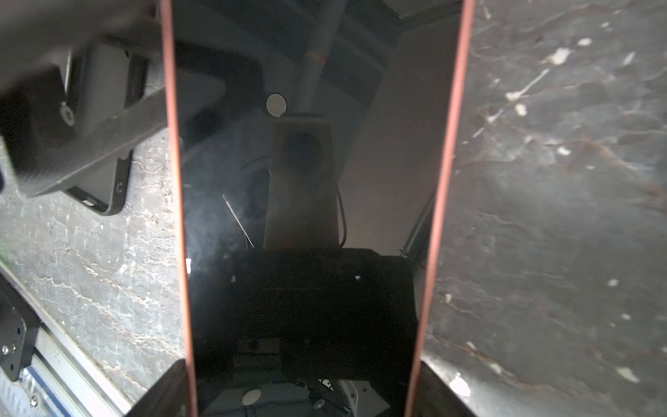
Input: How far is the spot at pixel (584, 100) from where the picture was taken (millimeters)?
Output: 111 mm.
Input: how far is it the table located at (576, 228) to the black case located at (118, 187)
(Unit: millimeters)
Output: 254 mm.
Input: How far off is the black case located at (118, 187) from whoever took this picture (millimeters)?
Output: 176 mm.
